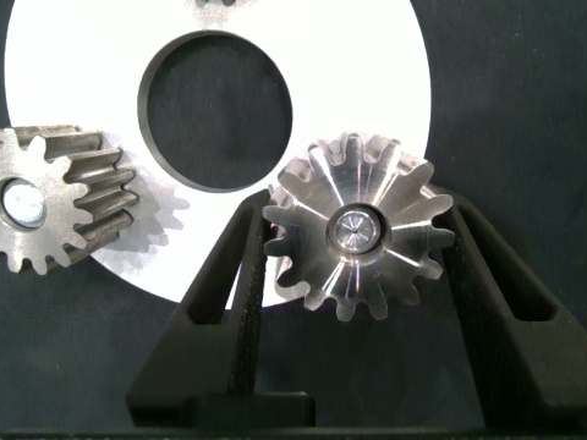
| the larger gear located at column 356, row 227 camera range | 0.099 metres |
| distance the surface at column 76, row 276 to the white disc located at column 65, row 49 | 0.084 metres |
| the surface at column 395, row 43 ↔ the larger gear located at column 356, row 227 distance | 0.059 metres |
